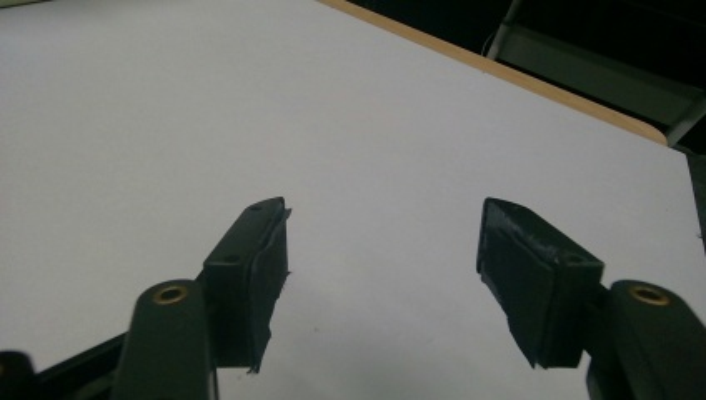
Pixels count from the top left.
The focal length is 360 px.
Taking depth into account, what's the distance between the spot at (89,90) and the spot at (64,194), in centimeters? 10.1 centimeters.
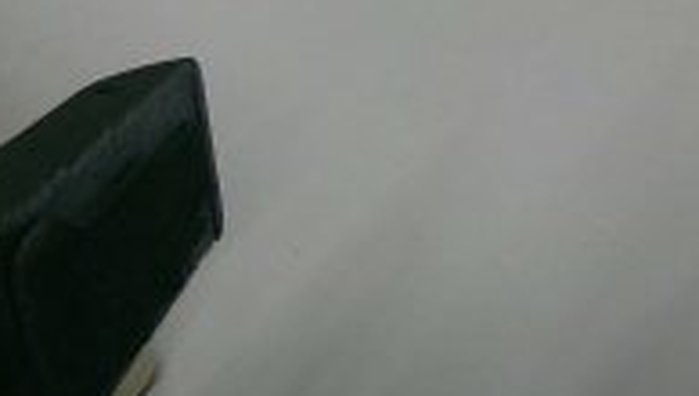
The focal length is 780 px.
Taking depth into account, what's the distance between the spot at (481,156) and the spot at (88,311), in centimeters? 10.2 centimeters.
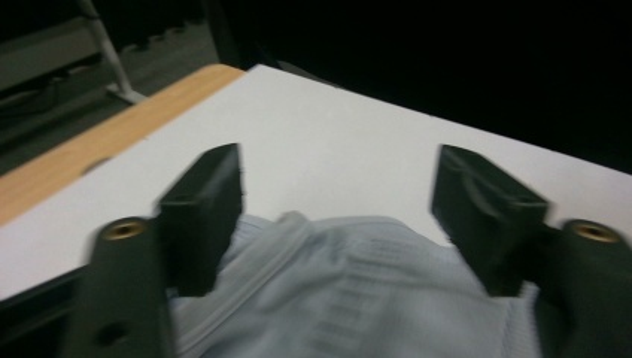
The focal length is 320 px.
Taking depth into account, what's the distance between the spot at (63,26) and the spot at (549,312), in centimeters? 185.9 centimeters.
